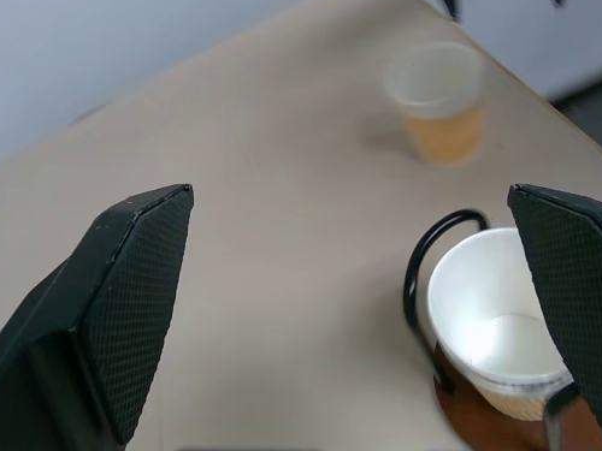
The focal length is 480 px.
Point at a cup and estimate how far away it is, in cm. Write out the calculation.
Pixel: (431, 111)
Edge pixels: (394, 103), (480, 103)
Size in the image = 480 - 394 = 86 px
Real size ≈ 6.5 cm
Depth = focal length · real size / size in the image = 480 · 6.5 / 86 = 36.3 cm
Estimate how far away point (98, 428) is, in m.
0.064
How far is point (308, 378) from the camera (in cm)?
33.0
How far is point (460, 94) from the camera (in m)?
0.344
